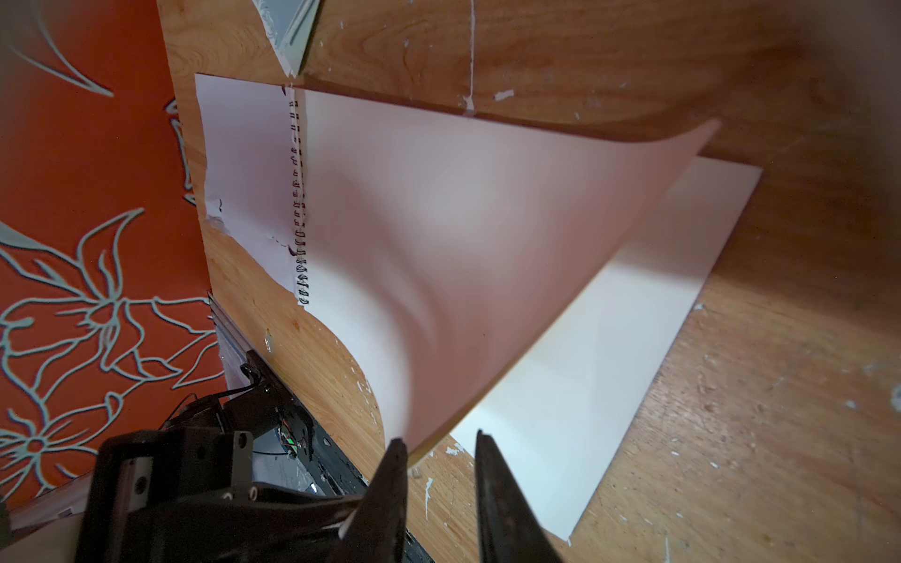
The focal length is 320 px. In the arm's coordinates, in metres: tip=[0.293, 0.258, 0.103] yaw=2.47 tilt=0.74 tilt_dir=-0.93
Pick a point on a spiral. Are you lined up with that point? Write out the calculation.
Spiral: at (300, 194)
Going straight down, the gripper lands at: (557, 346)
Offset right in the picture ≈ -0.245 m
Offset up in the picture ≈ 0.059 m
Picture right, in the arm's axes = (cos(yaw), sin(yaw)) = (cos(2.47), sin(2.47)) = (-0.783, 0.622)
Picture up, in the arm's axes = (-sin(yaw), cos(yaw)) = (-0.622, -0.783)
Move = offset right × picture right + offset up × picture up = -0.245 × (-0.783, 0.622) + 0.059 × (-0.622, -0.783) = (0.155, -0.199) m
New position = tip + move = (0.293, 0.258) + (0.155, -0.199) = (0.448, 0.059) m
Length of the move = √(0.155² + (-0.199)²) = 0.252 m
Lined up (within 0.02 m)? 0.252 ≥ 0.02, so no
